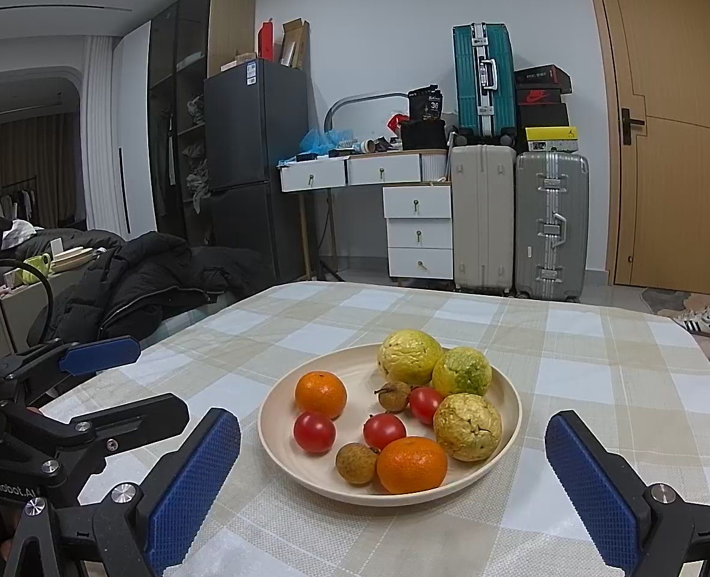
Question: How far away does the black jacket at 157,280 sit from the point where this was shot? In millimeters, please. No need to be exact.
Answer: 788

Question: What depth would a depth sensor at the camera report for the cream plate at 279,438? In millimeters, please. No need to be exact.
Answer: 257

